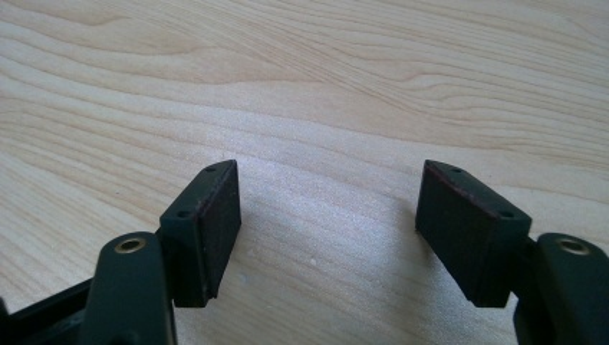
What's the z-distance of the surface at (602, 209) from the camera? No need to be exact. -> about 0.11 m
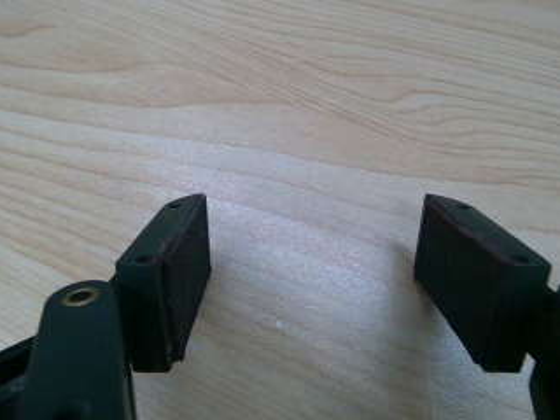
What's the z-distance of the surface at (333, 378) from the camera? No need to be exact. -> about 0.10 m
